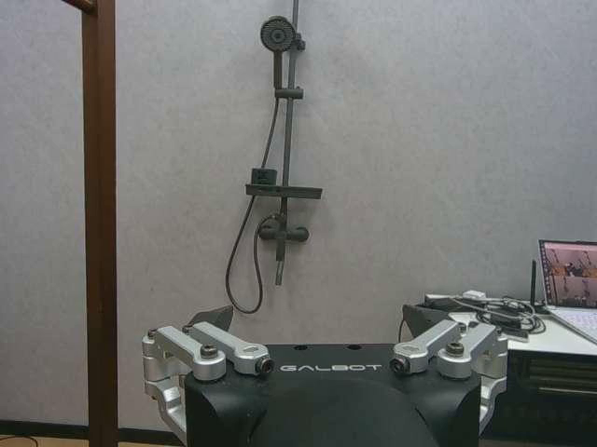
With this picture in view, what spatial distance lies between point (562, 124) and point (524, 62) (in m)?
0.28

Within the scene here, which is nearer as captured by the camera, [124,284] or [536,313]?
[536,313]

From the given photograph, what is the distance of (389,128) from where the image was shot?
1.43m

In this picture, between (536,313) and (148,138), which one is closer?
(536,313)

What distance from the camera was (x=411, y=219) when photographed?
1.46 m

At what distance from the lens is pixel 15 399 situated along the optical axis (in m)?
1.59

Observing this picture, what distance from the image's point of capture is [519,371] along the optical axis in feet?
3.38

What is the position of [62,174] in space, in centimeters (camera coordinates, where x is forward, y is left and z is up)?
(149.0, 97.7, 22.1)

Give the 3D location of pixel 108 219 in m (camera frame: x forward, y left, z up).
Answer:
(0.660, 0.347, 0.016)

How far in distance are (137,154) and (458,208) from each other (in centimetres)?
129.9

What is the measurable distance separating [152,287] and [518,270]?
149.1cm

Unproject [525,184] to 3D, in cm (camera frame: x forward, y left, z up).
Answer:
(143.3, -88.3, 17.1)

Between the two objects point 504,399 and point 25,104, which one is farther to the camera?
point 25,104

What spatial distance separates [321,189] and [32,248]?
1.23 metres

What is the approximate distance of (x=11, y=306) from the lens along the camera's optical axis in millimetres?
1550

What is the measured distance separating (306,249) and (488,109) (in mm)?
891

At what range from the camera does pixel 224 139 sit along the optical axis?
1454mm

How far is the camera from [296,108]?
1.44m

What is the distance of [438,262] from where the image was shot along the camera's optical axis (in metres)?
1.47

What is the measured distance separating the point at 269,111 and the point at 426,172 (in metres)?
0.66

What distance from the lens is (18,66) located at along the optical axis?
4.779 feet
